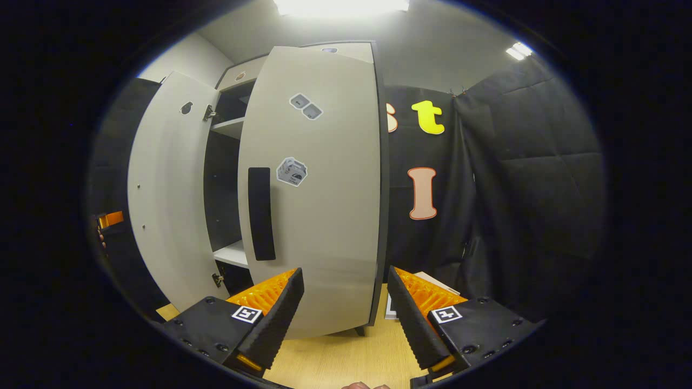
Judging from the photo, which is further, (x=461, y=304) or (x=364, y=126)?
(x=364, y=126)

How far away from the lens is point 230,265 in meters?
0.462

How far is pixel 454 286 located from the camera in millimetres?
756

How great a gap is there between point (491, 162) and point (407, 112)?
567 millimetres

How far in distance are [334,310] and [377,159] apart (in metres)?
0.366

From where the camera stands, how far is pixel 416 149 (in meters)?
0.828

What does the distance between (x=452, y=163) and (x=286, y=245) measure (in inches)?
37.11

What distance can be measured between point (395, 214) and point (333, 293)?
58.0 cm

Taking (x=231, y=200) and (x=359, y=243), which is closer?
(x=359, y=243)

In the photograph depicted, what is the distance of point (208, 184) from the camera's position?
38.9 cm

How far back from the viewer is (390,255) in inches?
31.52

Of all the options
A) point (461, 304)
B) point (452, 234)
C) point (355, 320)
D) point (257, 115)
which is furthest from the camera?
point (452, 234)

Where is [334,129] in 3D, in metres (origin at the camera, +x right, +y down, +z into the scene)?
(-0.022, -0.136, 0.279)

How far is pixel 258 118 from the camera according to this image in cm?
25.3

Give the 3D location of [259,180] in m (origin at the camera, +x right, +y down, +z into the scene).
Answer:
(-0.140, -0.033, 0.252)

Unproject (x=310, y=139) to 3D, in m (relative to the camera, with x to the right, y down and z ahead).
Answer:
(-0.062, -0.114, 0.273)

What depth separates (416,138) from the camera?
0.835 meters

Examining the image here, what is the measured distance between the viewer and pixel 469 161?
31.10 inches

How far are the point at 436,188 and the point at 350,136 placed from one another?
712 millimetres

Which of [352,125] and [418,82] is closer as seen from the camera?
[352,125]

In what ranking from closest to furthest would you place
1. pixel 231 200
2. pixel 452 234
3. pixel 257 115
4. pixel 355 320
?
pixel 257 115
pixel 355 320
pixel 231 200
pixel 452 234

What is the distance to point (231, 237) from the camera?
50.3 cm

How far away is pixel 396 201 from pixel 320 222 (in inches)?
23.17
